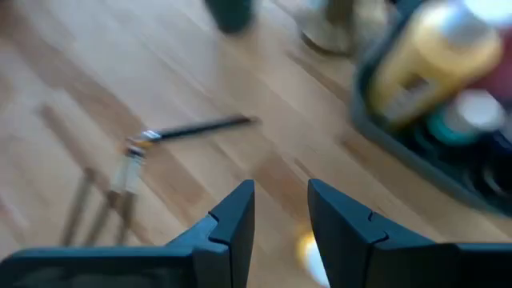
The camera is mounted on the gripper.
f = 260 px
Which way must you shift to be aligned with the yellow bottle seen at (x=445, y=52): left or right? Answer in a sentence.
Relative to my fingers, the yellow bottle seen at (x=445, y=52) is on my right.
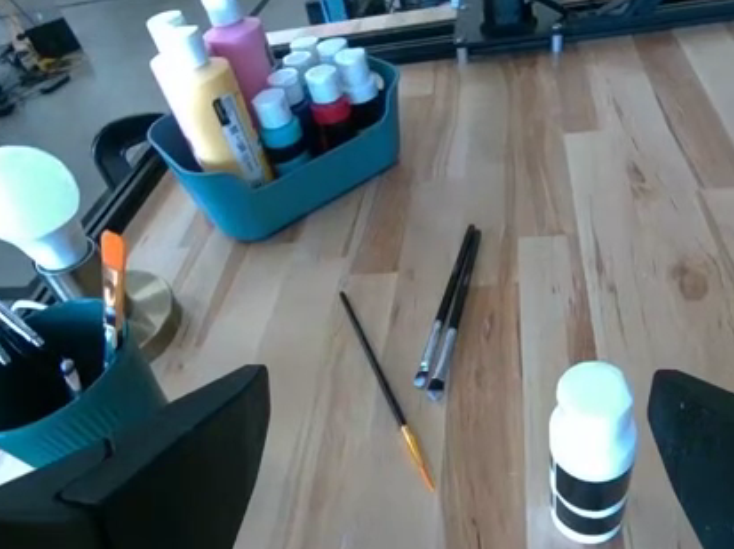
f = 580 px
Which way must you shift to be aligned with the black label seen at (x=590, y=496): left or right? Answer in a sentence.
Relative to my fingers, the black label seen at (x=590, y=496) is on my right.
